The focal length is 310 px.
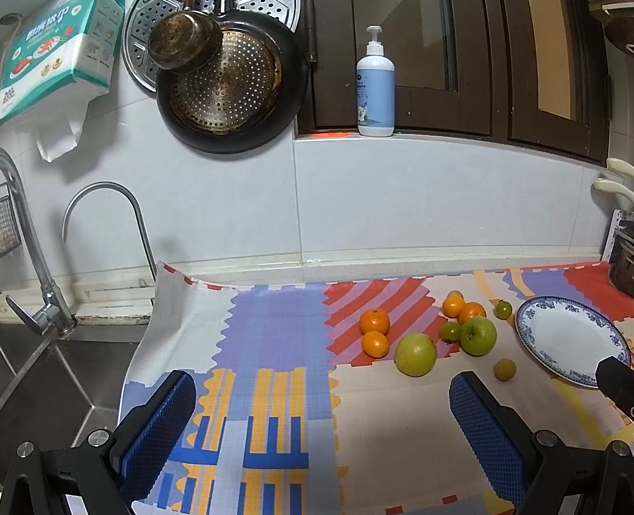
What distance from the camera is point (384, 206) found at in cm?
48.5

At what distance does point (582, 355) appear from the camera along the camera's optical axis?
30.1 cm

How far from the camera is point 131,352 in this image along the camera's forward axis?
0.416 metres

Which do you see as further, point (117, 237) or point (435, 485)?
point (117, 237)

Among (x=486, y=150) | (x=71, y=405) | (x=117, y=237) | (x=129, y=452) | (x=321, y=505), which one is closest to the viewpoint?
(x=129, y=452)

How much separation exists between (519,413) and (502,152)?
41.2 centimetres

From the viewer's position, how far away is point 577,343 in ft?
1.072

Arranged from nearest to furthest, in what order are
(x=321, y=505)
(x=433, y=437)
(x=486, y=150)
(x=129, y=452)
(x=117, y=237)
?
1. (x=129, y=452)
2. (x=321, y=505)
3. (x=433, y=437)
4. (x=486, y=150)
5. (x=117, y=237)

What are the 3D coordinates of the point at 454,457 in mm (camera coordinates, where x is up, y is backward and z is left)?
(-182, -221, -128)

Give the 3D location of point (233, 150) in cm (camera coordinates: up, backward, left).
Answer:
(16.0, -42.9, 12.3)

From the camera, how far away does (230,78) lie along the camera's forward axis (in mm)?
355

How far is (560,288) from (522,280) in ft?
0.297

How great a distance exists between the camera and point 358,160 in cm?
45.3

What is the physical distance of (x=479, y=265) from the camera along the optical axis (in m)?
0.512

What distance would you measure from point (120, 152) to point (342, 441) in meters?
0.529

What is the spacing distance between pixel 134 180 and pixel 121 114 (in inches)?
4.69

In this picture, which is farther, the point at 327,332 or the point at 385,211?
the point at 385,211

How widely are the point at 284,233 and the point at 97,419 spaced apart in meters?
0.405

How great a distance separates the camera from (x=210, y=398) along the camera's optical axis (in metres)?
0.309

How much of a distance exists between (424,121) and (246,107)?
1.006 ft

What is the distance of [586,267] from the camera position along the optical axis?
1.646 feet

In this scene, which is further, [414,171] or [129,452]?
[414,171]

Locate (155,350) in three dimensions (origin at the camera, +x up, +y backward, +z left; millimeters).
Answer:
(-128, -384, 233)
